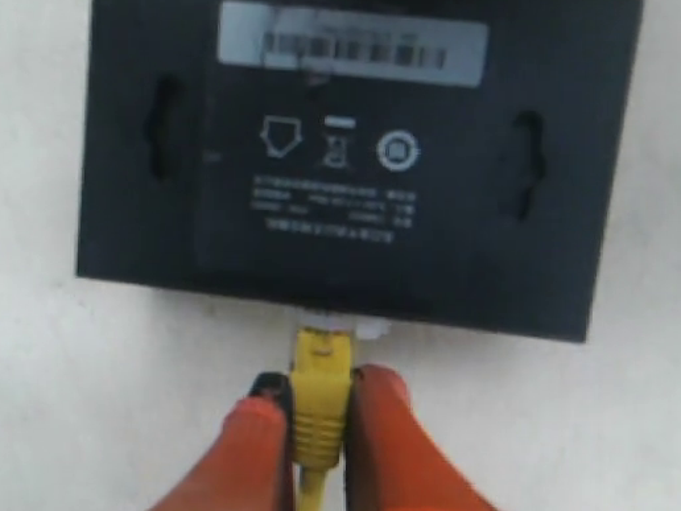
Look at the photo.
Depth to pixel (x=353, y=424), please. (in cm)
Close to 10.5 centimeters.
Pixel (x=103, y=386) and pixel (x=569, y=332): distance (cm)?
Roughly 10.0 centimeters in a straight line.
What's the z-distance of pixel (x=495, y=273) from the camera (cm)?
Pixel (x=495, y=273) sits about 10.6 centimeters away.
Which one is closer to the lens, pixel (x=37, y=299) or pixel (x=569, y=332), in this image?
Pixel (x=569, y=332).
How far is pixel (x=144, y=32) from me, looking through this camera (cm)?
It's roughly 10.3 centimeters from the lens.
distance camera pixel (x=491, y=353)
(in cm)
It's roughly 15.1 centimeters from the lens.
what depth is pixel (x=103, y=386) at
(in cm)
Depth: 14.6 centimeters.
